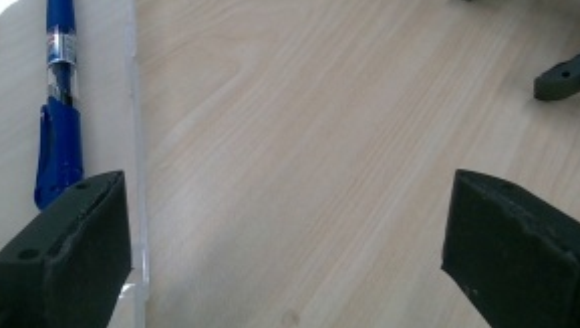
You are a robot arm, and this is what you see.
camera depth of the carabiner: carabiner not visible
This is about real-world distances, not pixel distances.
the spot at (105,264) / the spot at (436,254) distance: 133 mm
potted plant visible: no
